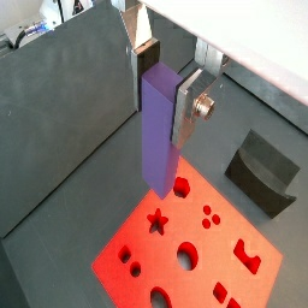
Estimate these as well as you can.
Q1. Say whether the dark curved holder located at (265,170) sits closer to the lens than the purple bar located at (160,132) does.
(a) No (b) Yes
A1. a

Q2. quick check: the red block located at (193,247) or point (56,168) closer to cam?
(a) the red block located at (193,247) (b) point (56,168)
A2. a

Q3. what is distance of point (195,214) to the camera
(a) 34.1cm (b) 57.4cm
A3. a

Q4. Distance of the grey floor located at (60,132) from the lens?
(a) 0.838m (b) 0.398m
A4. b

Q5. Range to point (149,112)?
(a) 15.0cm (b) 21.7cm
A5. a

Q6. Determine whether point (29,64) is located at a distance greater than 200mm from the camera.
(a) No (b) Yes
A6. b

